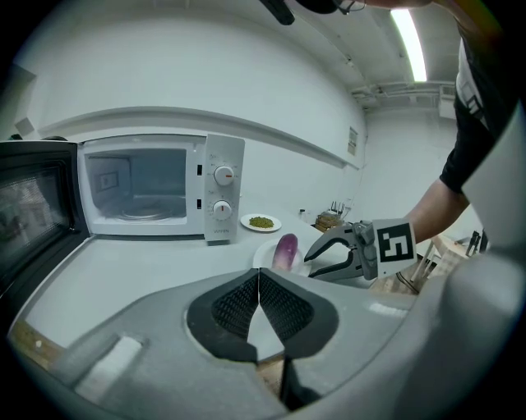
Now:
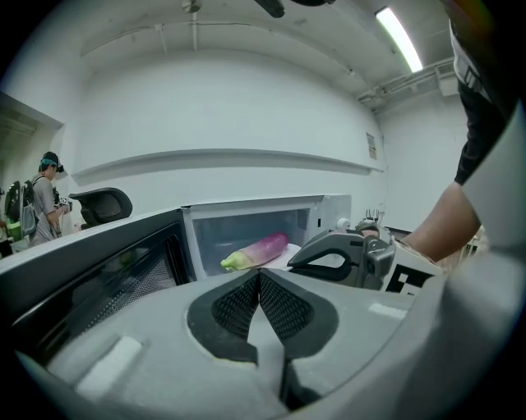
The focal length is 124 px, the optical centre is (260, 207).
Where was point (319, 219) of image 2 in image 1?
[199, 167]
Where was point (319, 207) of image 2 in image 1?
[200, 152]
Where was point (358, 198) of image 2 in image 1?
[326, 189]
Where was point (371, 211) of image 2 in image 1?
[337, 203]
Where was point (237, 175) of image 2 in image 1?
hidden
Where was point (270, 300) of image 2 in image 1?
on the gripper
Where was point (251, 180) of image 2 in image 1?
hidden
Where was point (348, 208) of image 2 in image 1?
[239, 158]
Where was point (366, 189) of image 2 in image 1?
[337, 183]
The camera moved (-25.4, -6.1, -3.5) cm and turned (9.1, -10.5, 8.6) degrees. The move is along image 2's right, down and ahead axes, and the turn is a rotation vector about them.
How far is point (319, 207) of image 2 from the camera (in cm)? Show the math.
Same point in image 1: (200, 152)
Lens distortion: too large to triangulate
Depth ≈ 31.3 cm
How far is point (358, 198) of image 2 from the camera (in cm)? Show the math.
Same point in image 1: (326, 189)
Lens distortion: too large to triangulate
Depth ≈ 202.5 cm
